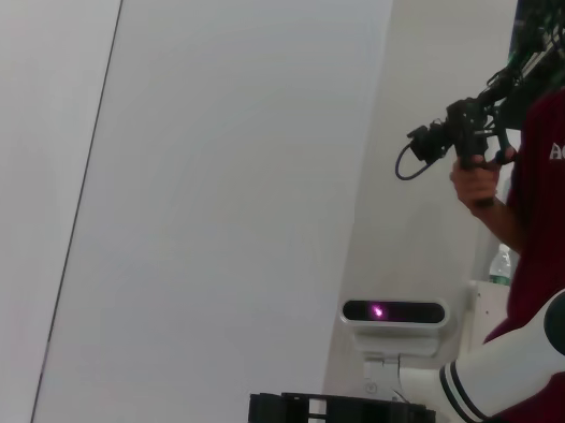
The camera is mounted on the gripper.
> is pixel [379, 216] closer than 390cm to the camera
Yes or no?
yes
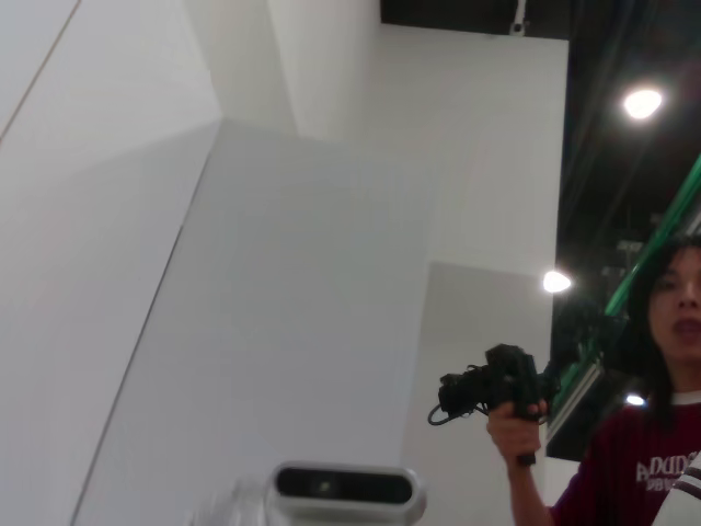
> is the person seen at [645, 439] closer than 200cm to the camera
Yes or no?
yes
